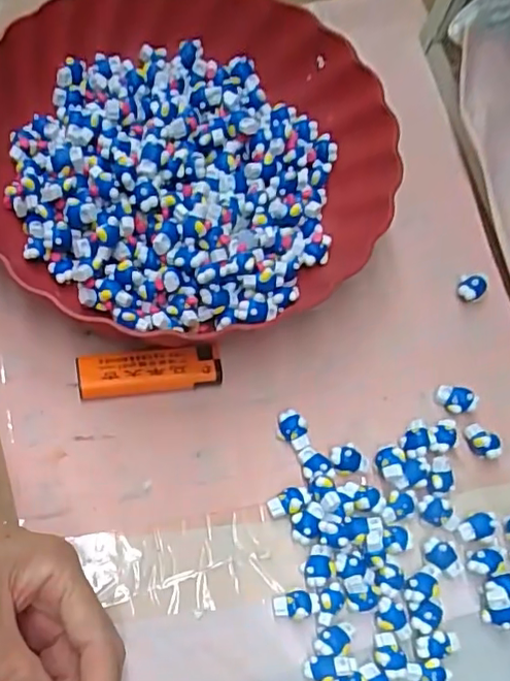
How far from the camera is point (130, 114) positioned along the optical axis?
38.5 cm

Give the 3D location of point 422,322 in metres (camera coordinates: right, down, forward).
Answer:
(0.094, -0.003, 0.387)

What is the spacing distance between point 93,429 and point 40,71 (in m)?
0.289

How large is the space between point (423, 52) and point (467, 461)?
31.3 centimetres

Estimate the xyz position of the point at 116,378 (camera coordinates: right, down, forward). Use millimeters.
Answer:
(-78, 23, 322)

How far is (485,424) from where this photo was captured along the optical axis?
367 millimetres

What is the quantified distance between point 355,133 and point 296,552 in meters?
0.258

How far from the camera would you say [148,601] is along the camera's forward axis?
271mm

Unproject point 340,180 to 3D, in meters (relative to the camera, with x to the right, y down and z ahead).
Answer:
(0.046, -0.089, 0.418)

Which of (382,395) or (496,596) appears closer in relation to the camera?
(496,596)

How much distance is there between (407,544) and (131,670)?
157mm

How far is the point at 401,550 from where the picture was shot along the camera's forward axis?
1.005ft

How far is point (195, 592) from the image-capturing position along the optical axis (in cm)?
27.9

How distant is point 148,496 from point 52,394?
81 mm

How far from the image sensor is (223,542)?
298mm

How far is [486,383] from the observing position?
383 millimetres

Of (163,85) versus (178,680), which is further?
(163,85)

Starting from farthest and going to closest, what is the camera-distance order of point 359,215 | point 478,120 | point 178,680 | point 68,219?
point 478,120 → point 359,215 → point 68,219 → point 178,680

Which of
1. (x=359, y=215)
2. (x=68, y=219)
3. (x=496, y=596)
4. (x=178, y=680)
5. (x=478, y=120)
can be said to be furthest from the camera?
(x=478, y=120)

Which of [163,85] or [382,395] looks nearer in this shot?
[382,395]

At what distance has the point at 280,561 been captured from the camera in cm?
29.8

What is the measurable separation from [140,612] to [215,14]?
0.390 meters

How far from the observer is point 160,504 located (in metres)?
0.301
